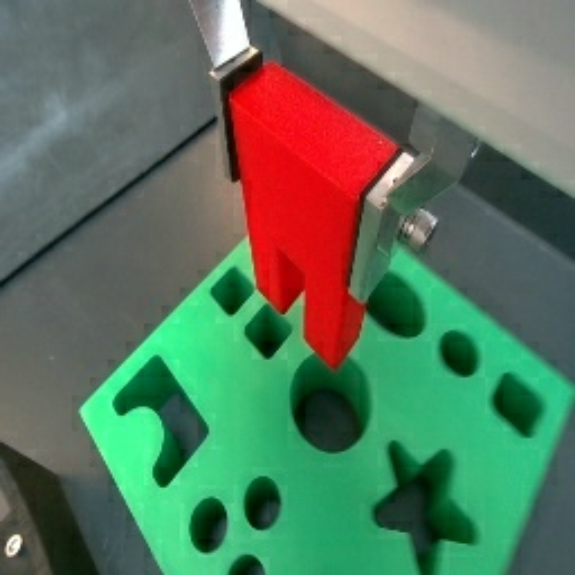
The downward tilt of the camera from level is 55 degrees.
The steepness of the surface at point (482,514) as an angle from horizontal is 1 degree.
